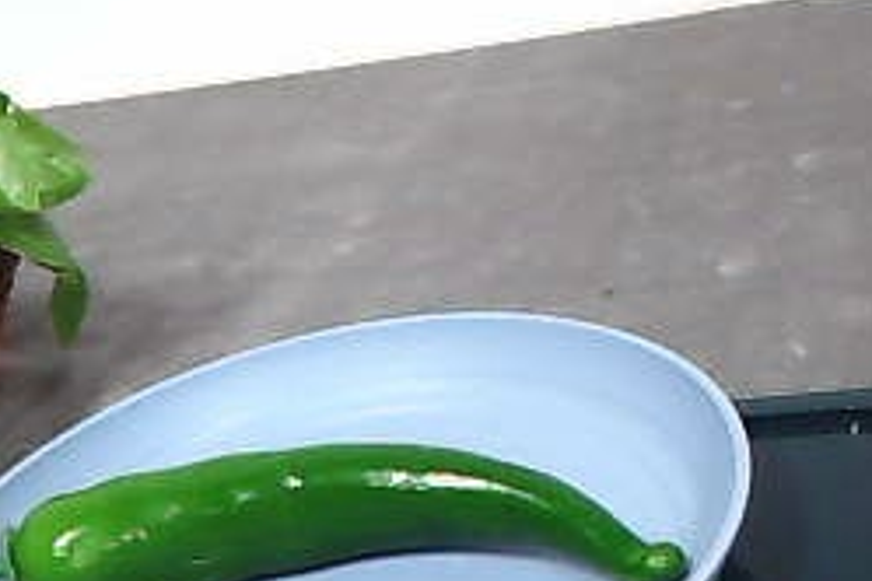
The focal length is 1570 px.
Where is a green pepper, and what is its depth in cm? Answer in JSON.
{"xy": [127, 544], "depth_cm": 37.2}
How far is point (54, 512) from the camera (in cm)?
37.9
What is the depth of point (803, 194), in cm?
53.0
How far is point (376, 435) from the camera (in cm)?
43.0
